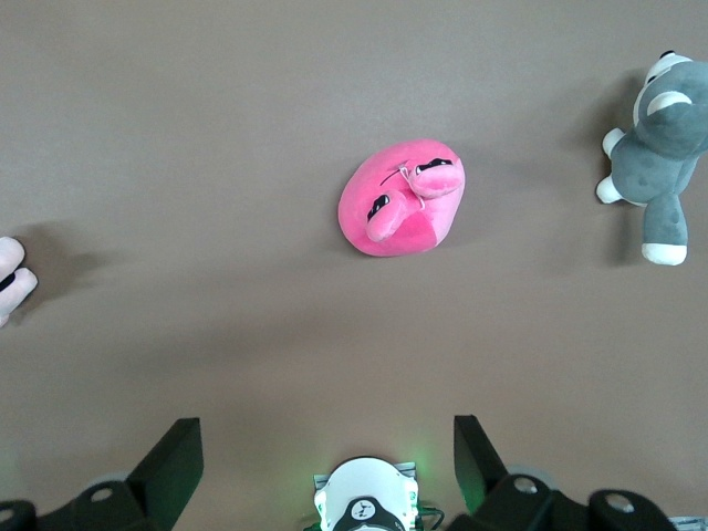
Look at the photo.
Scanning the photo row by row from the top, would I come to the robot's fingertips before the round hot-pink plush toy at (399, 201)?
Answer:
no
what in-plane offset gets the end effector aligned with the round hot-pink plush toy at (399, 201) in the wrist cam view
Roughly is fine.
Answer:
0.06 metres right, 0.10 metres up
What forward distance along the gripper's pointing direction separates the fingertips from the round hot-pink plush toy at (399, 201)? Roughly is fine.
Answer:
0.34 metres
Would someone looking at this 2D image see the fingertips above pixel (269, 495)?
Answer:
yes
